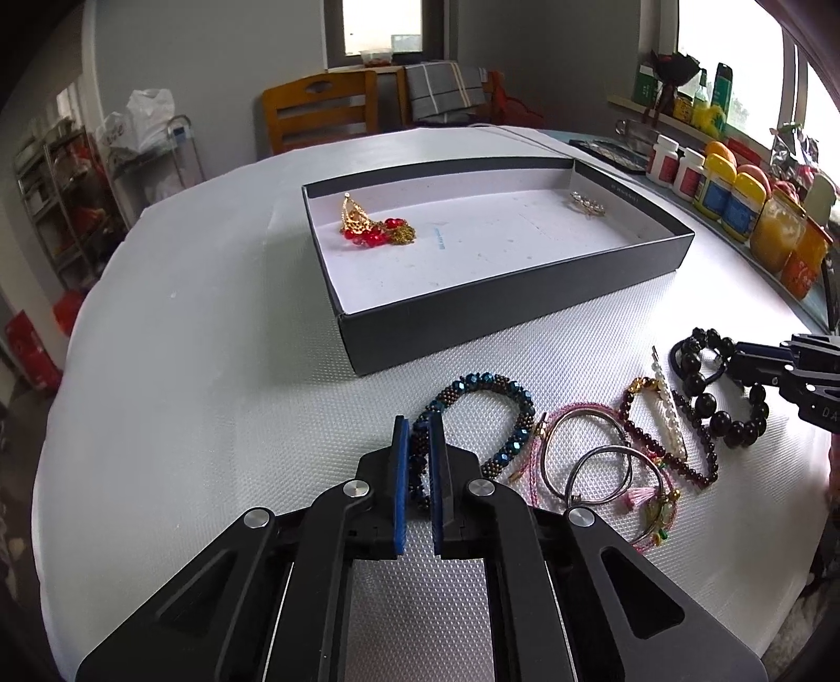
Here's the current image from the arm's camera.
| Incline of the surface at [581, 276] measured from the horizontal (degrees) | 87° |
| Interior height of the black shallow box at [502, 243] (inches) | 1.5 in |
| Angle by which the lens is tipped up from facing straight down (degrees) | 41° |
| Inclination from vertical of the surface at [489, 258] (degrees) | 89° |
